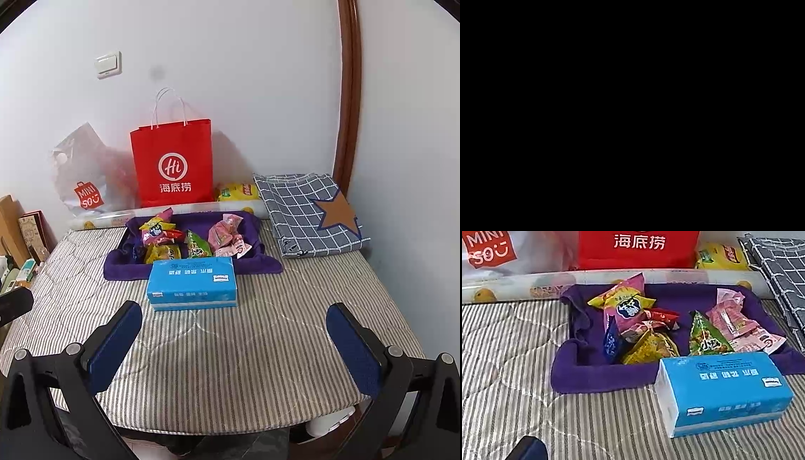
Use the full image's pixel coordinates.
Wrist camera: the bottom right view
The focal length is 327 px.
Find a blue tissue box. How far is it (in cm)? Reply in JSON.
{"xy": [723, 391], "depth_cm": 37.5}
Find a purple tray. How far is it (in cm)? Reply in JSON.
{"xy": [598, 375], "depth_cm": 40.4}
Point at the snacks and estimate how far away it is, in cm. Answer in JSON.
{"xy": [661, 325], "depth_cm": 47.6}
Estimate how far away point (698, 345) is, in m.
0.471
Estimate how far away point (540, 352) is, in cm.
45.6
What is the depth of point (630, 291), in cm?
50.1
